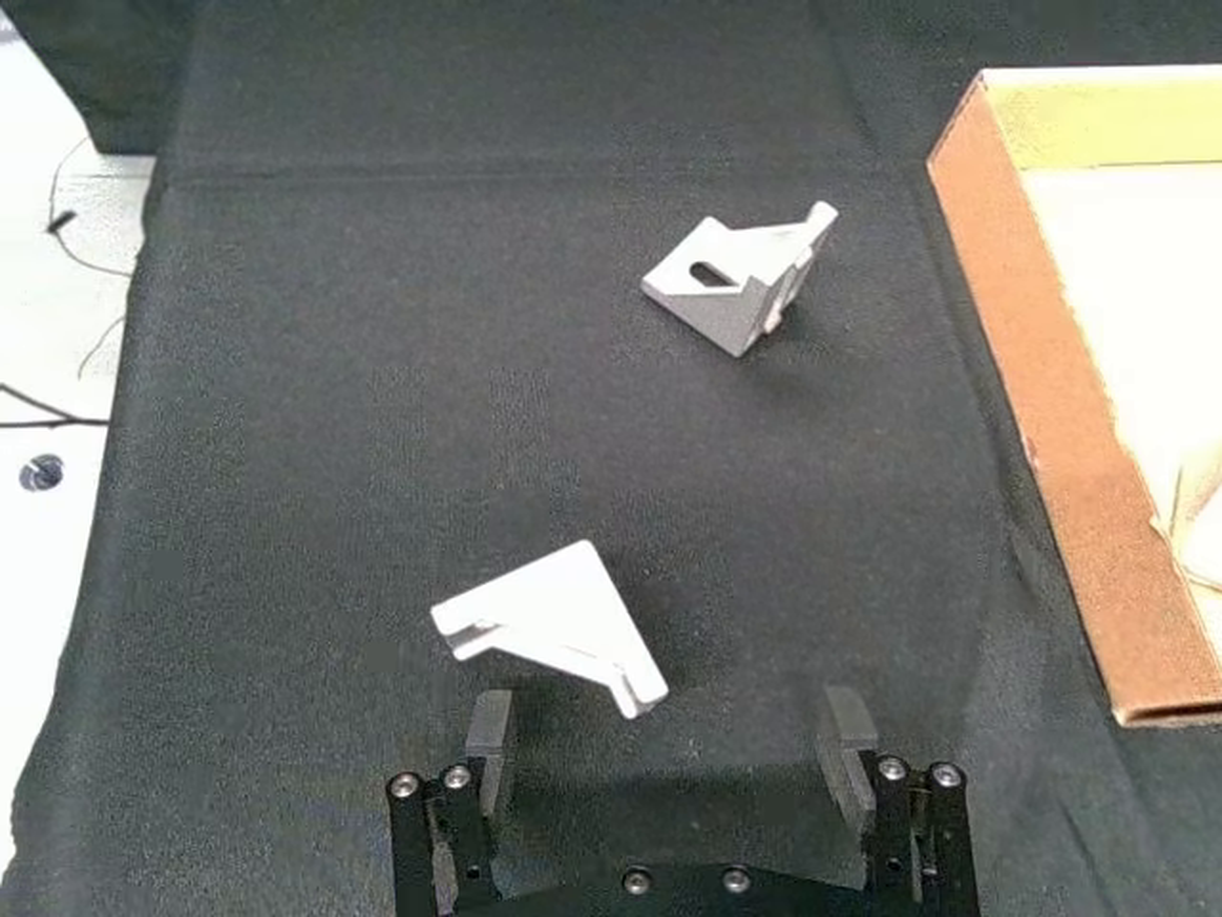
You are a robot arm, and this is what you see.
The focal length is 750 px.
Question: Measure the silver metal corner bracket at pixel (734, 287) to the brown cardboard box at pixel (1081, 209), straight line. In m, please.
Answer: 0.156 m

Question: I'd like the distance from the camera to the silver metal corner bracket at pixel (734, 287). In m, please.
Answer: 0.214 m

